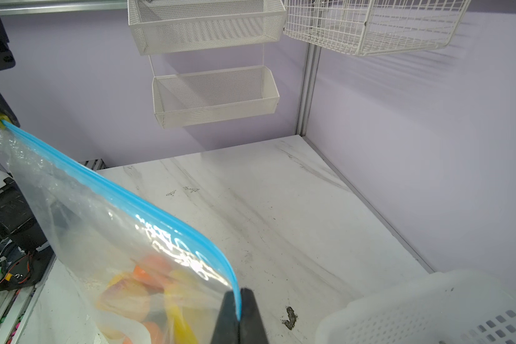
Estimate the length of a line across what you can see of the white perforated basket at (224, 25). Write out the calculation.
Real size ≈ 32.0 cm
Edge pixels: (130, 27), (282, 27)
Size in the image = 282 − 130 = 152 px
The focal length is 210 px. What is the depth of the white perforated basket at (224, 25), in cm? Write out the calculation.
Depth = focal length × real size / size in the image = 210 × 32.0 / 152 = 44.2 cm
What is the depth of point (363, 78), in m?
0.503
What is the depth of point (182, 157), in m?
0.710
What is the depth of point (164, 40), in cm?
45.7
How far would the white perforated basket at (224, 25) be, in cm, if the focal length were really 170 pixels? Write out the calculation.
Depth = focal length × real size / size in the image = 170 × 32.0 / 152 = 35.8 cm
